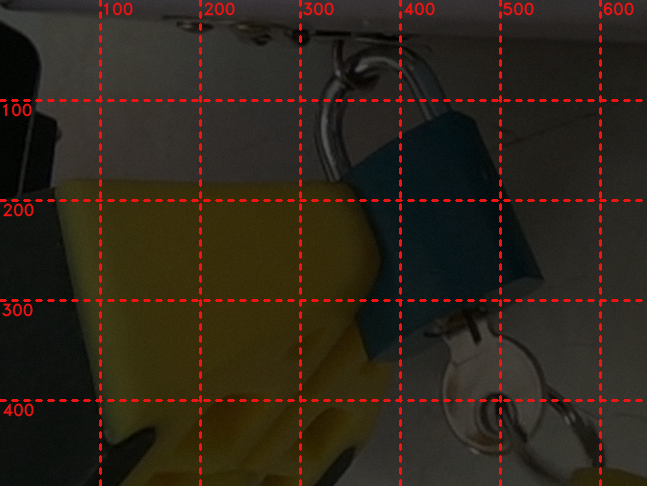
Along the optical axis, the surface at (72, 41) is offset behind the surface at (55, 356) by 11 inches.
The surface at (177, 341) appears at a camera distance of 4 inches.
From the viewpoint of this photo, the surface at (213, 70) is 10 inches away.
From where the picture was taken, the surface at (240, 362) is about 4 inches away.
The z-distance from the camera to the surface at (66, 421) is 4 inches.
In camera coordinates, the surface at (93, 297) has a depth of 4 inches.
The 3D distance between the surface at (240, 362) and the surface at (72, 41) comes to 13 inches.
